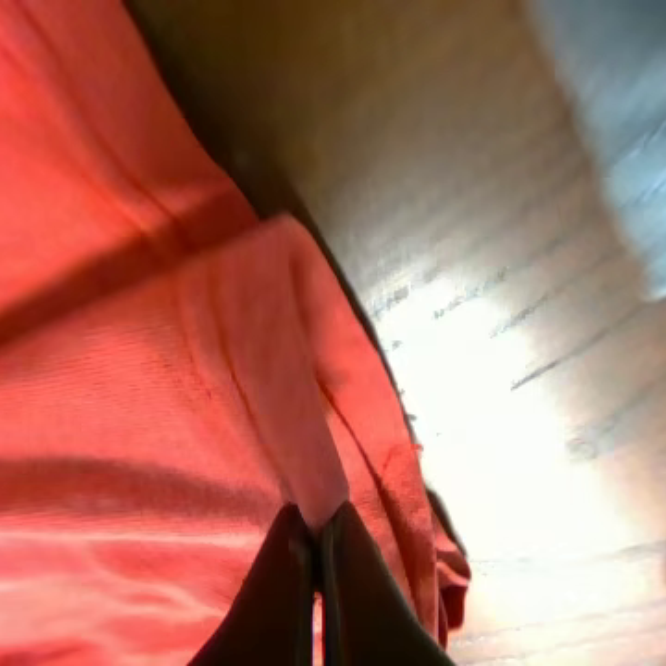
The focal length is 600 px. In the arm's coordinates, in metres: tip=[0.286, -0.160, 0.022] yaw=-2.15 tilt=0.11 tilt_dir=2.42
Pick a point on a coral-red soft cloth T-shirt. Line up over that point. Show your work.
Coral-red soft cloth T-shirt: at (56, 370)
Spot straight below the gripper: (315, 429)
Error right in the image ≈ -0.051 m
Error up in the image ≈ 0.012 m
Image right, in the arm's axes = (cos(yaw), sin(yaw)) = (cos(-2.15), sin(-2.15)) = (-0.547, -0.837)
Image up, in the arm's axes = (-sin(yaw), cos(yaw)) = (0.837, -0.547)
Move = error right × image right + error up × image up = -0.051 × (-0.547, -0.837) + 0.012 × (0.837, -0.547) = (0.038, 0.036) m
New position = tip + move = (0.286, -0.160) + (0.038, 0.036) = (0.324, -0.124) m
Distance to move = √(0.038² + 0.036²) = 0.052 m
Lined up to begin with (within 0.02 m)? 0.052 ≥ 0.02, so no
